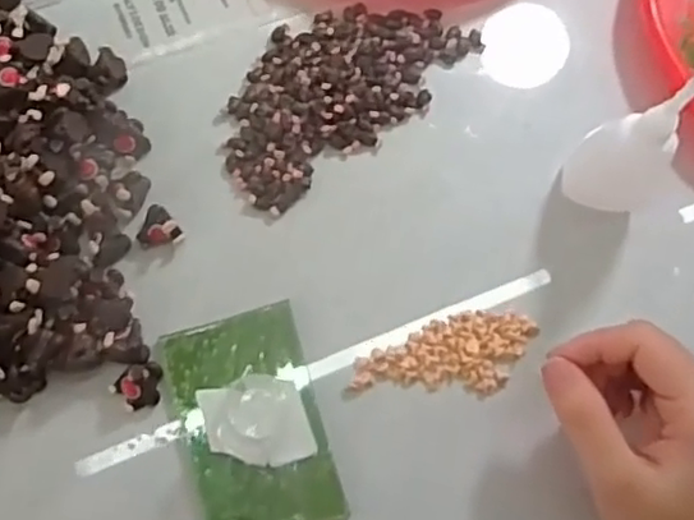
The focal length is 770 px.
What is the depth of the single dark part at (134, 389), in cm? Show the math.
Edge pixels: (112, 386), (159, 386)
True size ≈ 2.3 cm
Size in the image = 159 - 112 = 47 px
Distance = focal length × true size / size in the image = 770 × 2.3 / 47 = 37.7 cm
